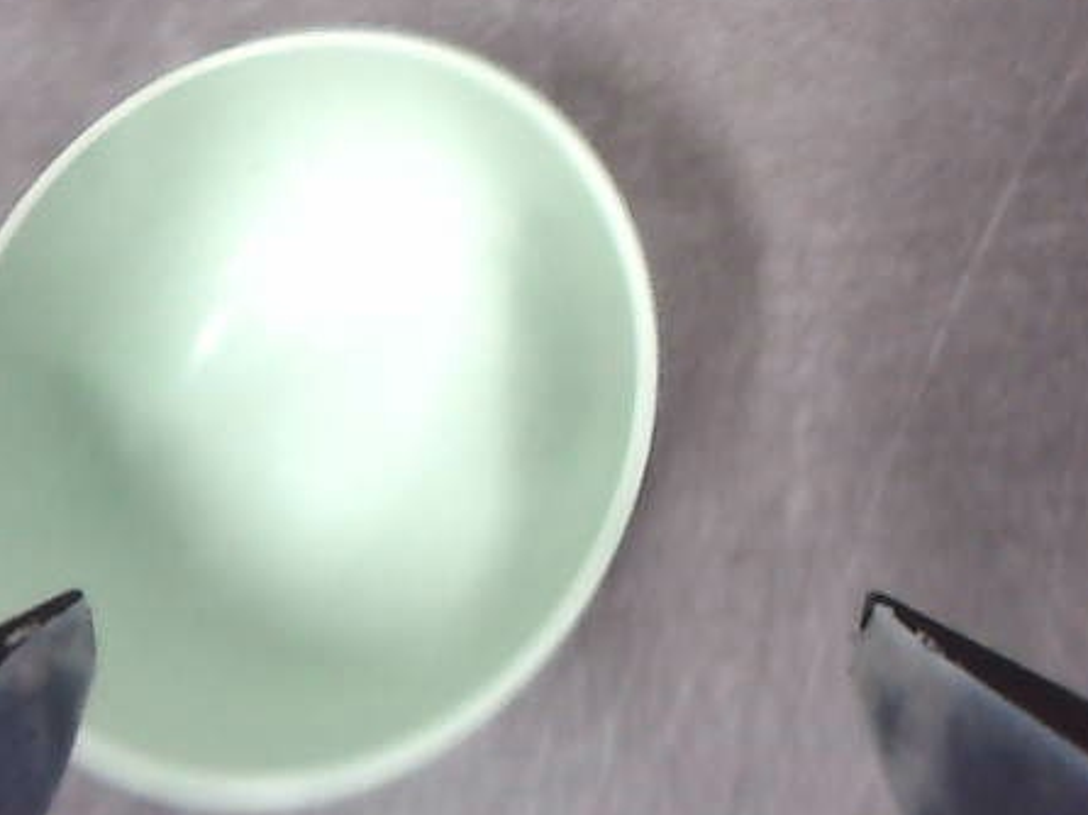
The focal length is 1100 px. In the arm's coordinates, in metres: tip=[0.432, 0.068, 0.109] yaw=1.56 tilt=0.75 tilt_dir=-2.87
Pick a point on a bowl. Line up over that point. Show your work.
Bowl: pixel (296, 386)
Going straight down, the gripper lands at: (542, 661)
Gap right in the image ≈ -0.066 m
Gap up in the image ≈ 0.069 m
Image right, in the arm's axes = (cos(yaw), sin(yaw)) = (cos(1.56), sin(1.56)) = (0.011, 1.000)
Image up, in the arm's axes = (-sin(yaw), cos(yaw)) = (-1.000, 0.011)
Move = gap right × image right + gap up × image up = -0.066 × (0.011, 1.000) + 0.069 × (-1.000, 0.011) = (-0.070, -0.065) m
New position = tip + move = (0.432, 0.068) + (-0.070, -0.065) = (0.362, 0.003) m
Length of the move = √((-0.070)² + (-0.065)²) = 0.096 m
Lined up to begin with (within 0.02 m)? 0.096 ≥ 0.02, so no
